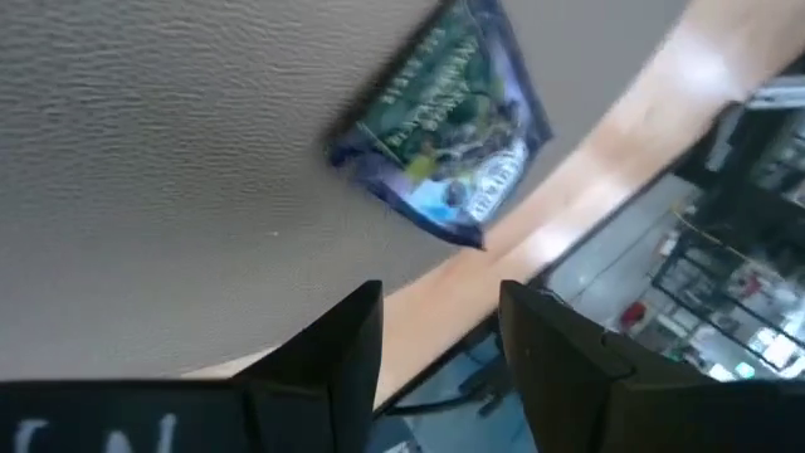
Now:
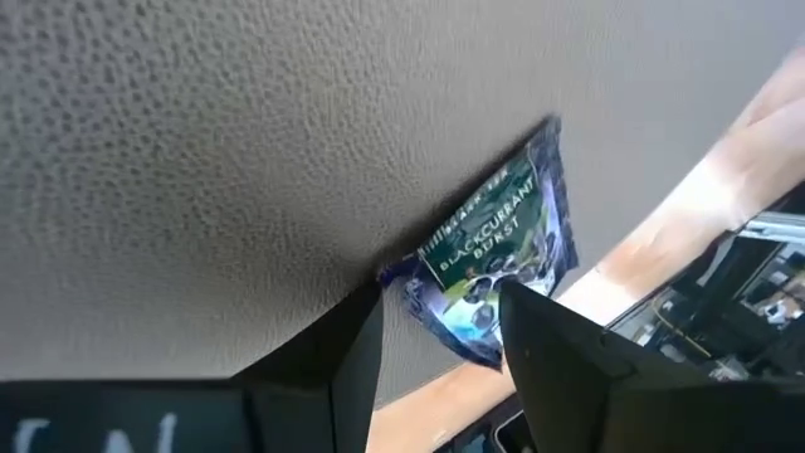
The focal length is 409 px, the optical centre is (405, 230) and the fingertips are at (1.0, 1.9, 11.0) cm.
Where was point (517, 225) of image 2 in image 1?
[469, 91]
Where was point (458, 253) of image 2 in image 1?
[409, 126]
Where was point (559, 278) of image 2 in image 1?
[533, 151]
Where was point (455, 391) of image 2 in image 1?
[453, 287]
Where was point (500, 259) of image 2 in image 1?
[459, 131]
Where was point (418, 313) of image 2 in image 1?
[382, 195]
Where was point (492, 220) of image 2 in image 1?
[439, 86]
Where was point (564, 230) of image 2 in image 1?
[527, 96]
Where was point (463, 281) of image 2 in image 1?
[423, 157]
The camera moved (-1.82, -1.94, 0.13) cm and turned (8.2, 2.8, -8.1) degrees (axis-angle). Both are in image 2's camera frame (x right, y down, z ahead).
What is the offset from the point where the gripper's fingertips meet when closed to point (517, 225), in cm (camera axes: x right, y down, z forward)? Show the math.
Same point in image 1: (469, 91)
Lens distortion: small
With the camera's turn undone = (469, 91) rotated by (-8.2, -2.8, 8.1) degrees = (461, 163)
Disparity in y = 163 - 225 = -62 px
Pixels from centre = 163 - 230 = -67 px
Depth = (focal length * move down - pixels from centre * move ahead) / disparity = (409 * (-1.94) - (-67) * 0.13) / (-62) = (-793.46 - (-8.71)) / (-62) = -784.75 / (-62) = 12.7 cm
Right of the camera = (x - centre x) * depth / focal length = (517 - 405) * 12.7 / 409 = 3.5 cm
Down from the camera = (y - centre y) * depth / focal length = (225 - 230) * 12.7 / 409 = -0.2 cm
Offset = (right, down, depth) - fingertips = (3.5, -0.2, 12.7) - (1.0, 1.9, 11.0) = (2.5, -2.1, 1.7) cm
Would closing now pinch that exact spot? no
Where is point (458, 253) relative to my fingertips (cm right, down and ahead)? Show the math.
Same point in image 1: (409, 126)
Lens distortion: small
With the camera's turn undone = (409, 126) rotated by (-8.2, -2.8, 8.1) degrees = (399, 187)
Disparity in y = 187 - 253 = -66 px
Pixels from centre = 187 - 230 = -43 px
Depth = (focal length * move down - pixels from centre * move ahead) / disparity = (409 * (-1.94) - (-43) * 0.13) / (-66) = (-793.46 - (-5.59)) / (-66) = -787.87 / (-66) = 11.9 cm
Right of the camera = (x - centre x) * depth / focal length = (458 - 405) * 11.9 / 409 = 1.5 cm
Down from the camera = (y - centre y) * depth / focal length = (253 - 230) * 11.9 / 409 = 0.7 cm
Offset = (right, down, depth) - fingertips = (1.5, 0.7, 11.9) - (1.0, 1.9, 11.0) = (0.5, -1.2, 0.9) cm
Would closing now pinch that exact spot? maybe
